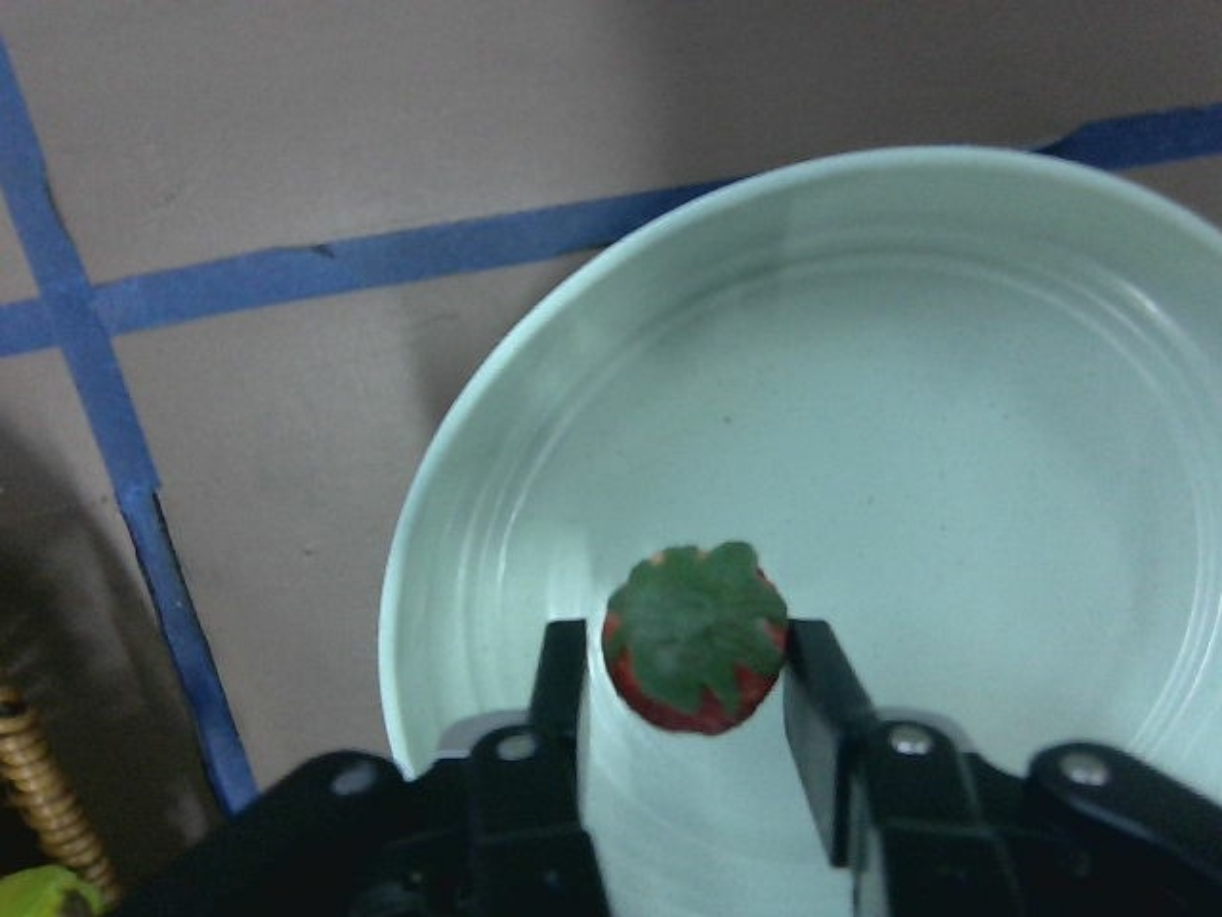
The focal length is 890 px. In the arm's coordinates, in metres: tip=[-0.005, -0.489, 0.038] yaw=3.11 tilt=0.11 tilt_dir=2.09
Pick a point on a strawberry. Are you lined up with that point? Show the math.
Strawberry: pixel (694, 629)
Spot straight below the gripper: (690, 672)
Gap right in the picture ≈ 0.000 m
Gap up in the picture ≈ 0.012 m
Picture right, in the arm's axes = (cos(yaw), sin(yaw)) = (cos(3.11), sin(3.11)) = (-1.000, 0.032)
Picture up, in the arm's axes = (-sin(yaw), cos(yaw)) = (-0.032, -1.000)
Move = gap right * picture right + gap up * picture up = 0.000 * (-1.000, 0.032) + 0.012 * (-0.032, -1.000) = (0.000, -0.012) m
Target = tip + move = (-0.005, -0.489) + (0.000, -0.012) = (-0.005, -0.501) m
Distance to move = sqrt(0.000^2 + (-0.012)^2) = 0.012 m
Lined up (within 0.02 m)? 0.012 < 0.02, so yes
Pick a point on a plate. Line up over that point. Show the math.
Plate: pixel (913, 371)
Spot straight below the gripper: (690, 672)
Gap right in the picture ≈ 0.047 m
Gap up in the picture ≈ 0.046 m
Picture right, in the arm's axes = (cos(yaw), sin(yaw)) = (cos(3.11), sin(3.11)) = (-1.000, 0.032)
Picture up, in the arm's axes = (-sin(yaw), cos(yaw)) = (-0.032, -1.000)
Move = gap right * picture right + gap up * picture up = 0.047 * (-1.000, 0.032) + 0.046 * (-0.032, -1.000) = (-0.048, -0.044) m
Target = tip + move = (-0.005, -0.489) + (-0.048, -0.044) = (-0.053, -0.533) m
Distance to move = sqrt((-0.048)^2 + (-0.044)^2) = 0.065 m
Already lined up (within 0.02 m)? 0.065 >= 0.02, so no
